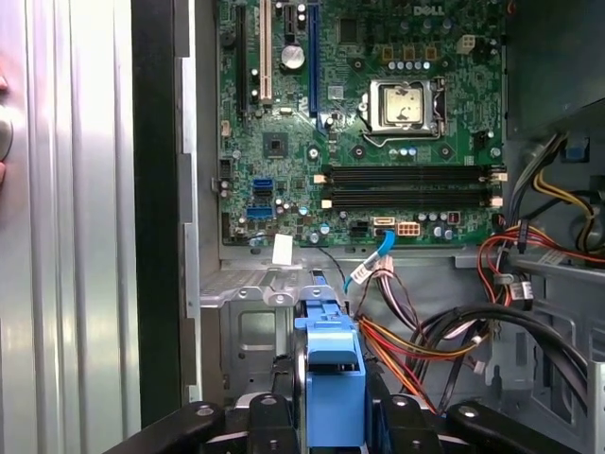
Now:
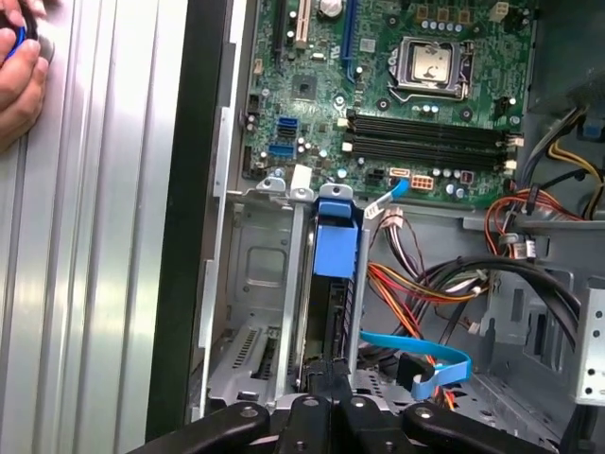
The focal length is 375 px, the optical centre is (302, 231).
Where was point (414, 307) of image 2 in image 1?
[415, 367]
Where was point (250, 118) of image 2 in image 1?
[224, 184]
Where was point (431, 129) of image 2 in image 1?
[411, 172]
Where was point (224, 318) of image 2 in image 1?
[222, 388]
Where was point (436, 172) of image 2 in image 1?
[421, 217]
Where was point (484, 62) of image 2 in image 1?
[457, 96]
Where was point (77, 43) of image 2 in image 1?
[36, 123]
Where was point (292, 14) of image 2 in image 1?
[254, 72]
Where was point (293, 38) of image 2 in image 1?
[258, 96]
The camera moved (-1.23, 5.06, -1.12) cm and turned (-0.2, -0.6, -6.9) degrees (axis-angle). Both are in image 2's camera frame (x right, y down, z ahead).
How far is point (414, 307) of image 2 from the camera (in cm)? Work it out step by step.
Same point in image 1: (415, 367)
Lens distortion: small
Without the rotation = (415, 367) rotated by (0.2, 0.6, 6.9) degrees = (402, 379)
Disparity in y = 379 − 307 = 72 px
Pixels from centre = 379 − 231 = 148 px
Depth = (focal length × move down − pixels from centre × move ahead) / disparity = (375 × 5.06 − 148 × (-1.12)) / 72 = (1897.5 − (-165.76)) / 72 = 2063.26 / 72 = 28.7 cm
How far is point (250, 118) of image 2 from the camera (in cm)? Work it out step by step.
Same point in image 1: (224, 184)
Lens distortion: small
Without the rotation = (224, 184) rotated by (0.2, 0.6, 6.9) degrees = (234, 174)
Disparity in y = 174 − 118 = 56 px
Pixels from centre = 174 − 231 = -57 px
Depth = (focal length × move down − pixels from centre × move ahead) / disparity = (375 × 5.06 − (-57) × (-1.12)) / 56 = (1897.5 − 63.84) / 56 = 1833.66 / 56 = 32.7 cm
